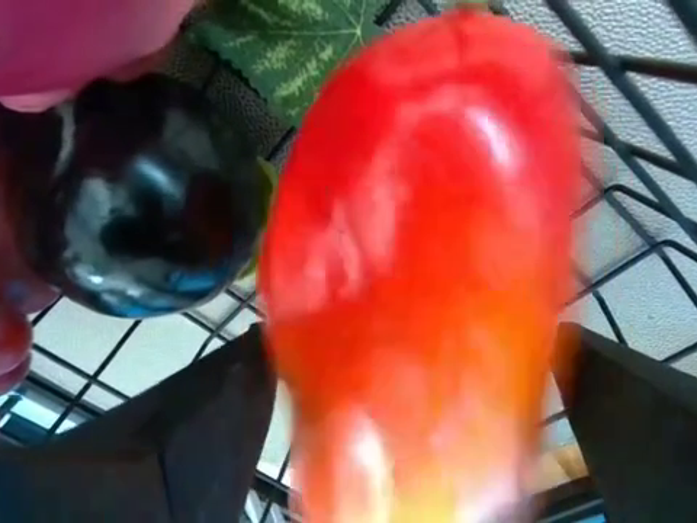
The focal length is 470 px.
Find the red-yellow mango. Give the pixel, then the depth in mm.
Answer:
(414,276), 81 mm

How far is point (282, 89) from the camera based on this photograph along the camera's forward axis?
127 millimetres

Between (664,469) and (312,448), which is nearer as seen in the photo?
(664,469)

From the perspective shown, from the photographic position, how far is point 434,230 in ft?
0.262

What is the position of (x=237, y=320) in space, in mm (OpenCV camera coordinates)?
(-47, 25, 201)

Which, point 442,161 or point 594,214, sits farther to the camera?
point 594,214

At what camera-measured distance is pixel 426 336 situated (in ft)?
0.267

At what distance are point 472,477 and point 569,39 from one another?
11.1cm

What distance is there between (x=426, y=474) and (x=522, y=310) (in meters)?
0.034

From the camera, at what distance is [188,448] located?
62 mm

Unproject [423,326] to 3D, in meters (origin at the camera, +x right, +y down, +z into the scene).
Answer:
(0.013, 0.011, 0.081)

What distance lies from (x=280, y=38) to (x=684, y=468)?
4.78 inches

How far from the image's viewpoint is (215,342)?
0.213 metres

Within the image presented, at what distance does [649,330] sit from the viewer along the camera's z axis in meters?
0.170

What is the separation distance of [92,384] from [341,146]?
225 millimetres

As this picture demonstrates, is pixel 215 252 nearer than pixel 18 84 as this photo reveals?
No

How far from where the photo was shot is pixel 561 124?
0.266 feet

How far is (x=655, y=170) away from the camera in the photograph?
137 mm
